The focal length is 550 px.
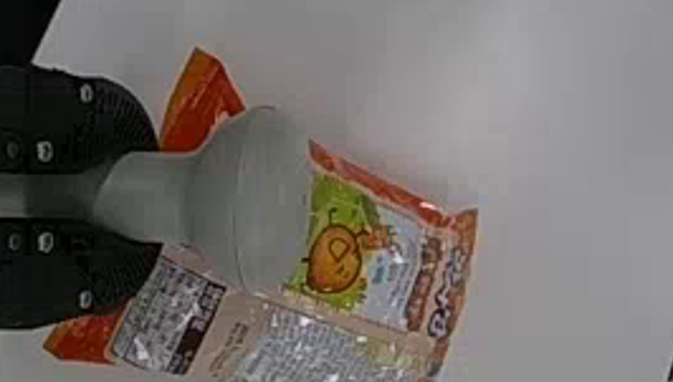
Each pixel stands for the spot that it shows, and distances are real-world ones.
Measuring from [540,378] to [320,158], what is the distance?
0.293 meters

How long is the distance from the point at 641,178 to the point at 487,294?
197mm

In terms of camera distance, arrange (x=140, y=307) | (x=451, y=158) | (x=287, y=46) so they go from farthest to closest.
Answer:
(x=451, y=158), (x=287, y=46), (x=140, y=307)

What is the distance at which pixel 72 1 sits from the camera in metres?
0.287

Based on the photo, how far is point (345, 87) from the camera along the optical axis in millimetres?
364

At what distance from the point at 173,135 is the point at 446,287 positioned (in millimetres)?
189

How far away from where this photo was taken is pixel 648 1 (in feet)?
1.613

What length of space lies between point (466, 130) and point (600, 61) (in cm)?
15.5

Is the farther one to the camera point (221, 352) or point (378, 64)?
point (378, 64)

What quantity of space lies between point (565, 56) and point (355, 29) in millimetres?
194

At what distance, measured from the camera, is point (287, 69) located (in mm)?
345

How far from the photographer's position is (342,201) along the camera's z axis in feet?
0.983

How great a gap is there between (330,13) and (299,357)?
21.4cm

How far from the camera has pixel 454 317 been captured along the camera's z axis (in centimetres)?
36.1

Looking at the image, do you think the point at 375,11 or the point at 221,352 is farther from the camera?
the point at 375,11

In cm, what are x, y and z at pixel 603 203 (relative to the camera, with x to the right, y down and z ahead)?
(23.1, 1.1, 48.0)

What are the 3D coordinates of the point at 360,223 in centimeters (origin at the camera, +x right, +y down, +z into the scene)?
(1.3, 1.8, 30.4)

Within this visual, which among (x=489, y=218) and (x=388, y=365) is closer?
(x=388, y=365)

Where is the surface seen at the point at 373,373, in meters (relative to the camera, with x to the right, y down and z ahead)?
(0.021, 0.105, 0.317)

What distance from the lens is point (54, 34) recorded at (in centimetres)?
28.4

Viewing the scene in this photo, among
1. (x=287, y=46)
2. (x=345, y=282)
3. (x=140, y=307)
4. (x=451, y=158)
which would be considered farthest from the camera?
(x=451, y=158)

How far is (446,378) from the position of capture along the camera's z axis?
0.416 metres

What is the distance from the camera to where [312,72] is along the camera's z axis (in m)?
0.353
